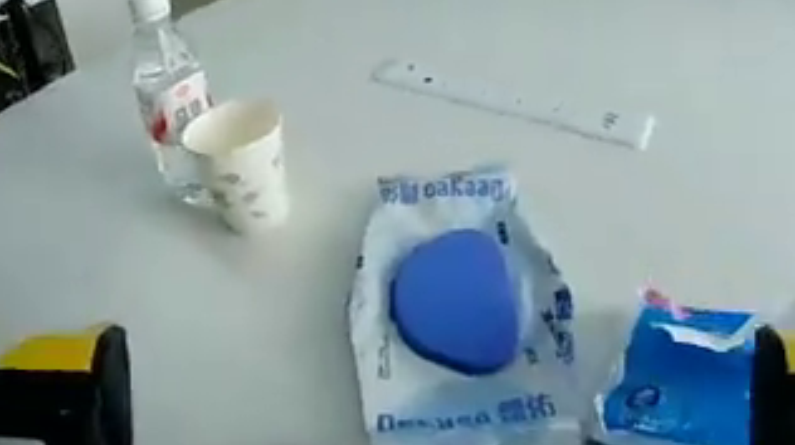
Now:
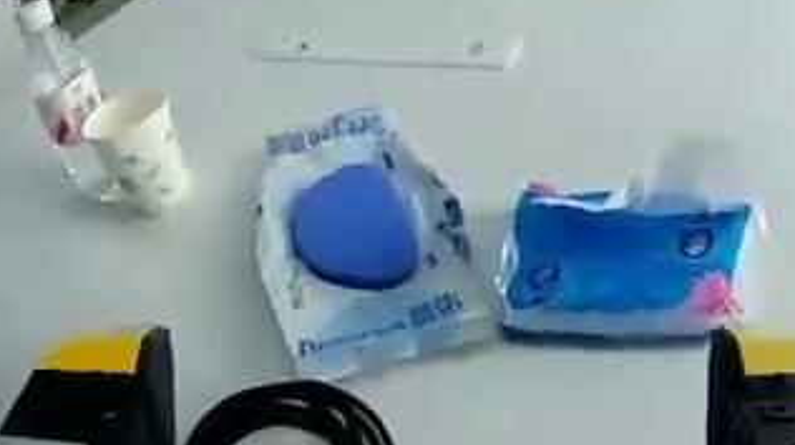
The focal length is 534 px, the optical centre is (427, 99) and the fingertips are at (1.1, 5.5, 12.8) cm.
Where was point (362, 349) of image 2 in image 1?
[443, 435]
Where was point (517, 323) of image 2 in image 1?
[607, 440]
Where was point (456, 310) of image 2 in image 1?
[548, 415]
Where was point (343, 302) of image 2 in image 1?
[431, 381]
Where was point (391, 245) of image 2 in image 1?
[491, 328]
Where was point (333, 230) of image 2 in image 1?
[434, 299]
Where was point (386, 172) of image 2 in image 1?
[498, 245]
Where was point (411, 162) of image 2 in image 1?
[526, 238]
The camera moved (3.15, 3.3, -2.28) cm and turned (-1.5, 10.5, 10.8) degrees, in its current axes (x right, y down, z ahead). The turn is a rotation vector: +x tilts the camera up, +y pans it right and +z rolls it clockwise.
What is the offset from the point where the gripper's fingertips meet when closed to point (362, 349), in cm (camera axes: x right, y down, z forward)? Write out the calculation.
Match in image 1: (443, 435)
Lens distortion: too large to triangulate
Depth by eye ≈ 25.5 cm
Right of the camera ≈ -3.4 cm
Down from the camera ≈ 13.0 cm
From the fingertips = (right, down, depth) - fingertips = (-3.4, 13.0, 25.5) - (1.1, 5.5, 12.8) = (-4.5, 7.5, 12.7) cm
Is that point where the fingertips would close? no
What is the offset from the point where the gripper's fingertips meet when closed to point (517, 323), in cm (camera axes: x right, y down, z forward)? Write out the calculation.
Match in image 1: (607, 440)
Lens distortion: too large to triangulate
Depth by eye ≈ 26.2 cm
Right of the camera ≈ 4.7 cm
Down from the camera ≈ 11.9 cm
From the fingertips = (right, down, depth) - fingertips = (4.7, 11.9, 26.2) - (1.1, 5.5, 12.8) = (3.6, 6.4, 13.4) cm
Is that point where the fingertips would close? no
